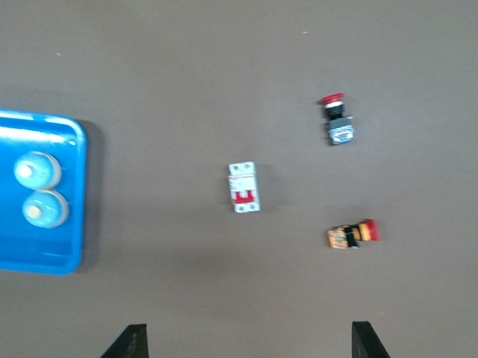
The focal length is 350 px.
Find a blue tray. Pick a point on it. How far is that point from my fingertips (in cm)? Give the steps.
Where the fingertips would meet: pixel (249, 328), depth ≈ 16.4 cm
Blue tray: pixel (20, 246), depth ≈ 60.5 cm
Ahead = object depth - fingertip depth = 60.5 - 16.4 = 44.1 cm
Right of the fingertips ≈ -43.2 cm
Down from the fingertips ≈ 1.7 cm
Distance = √(ahead² + right² + down²) = √(44.1² + (-43.2)² + 1.7²) = 61.8 cm
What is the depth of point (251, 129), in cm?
57.8
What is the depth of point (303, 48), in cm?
56.2
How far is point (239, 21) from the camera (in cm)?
55.8
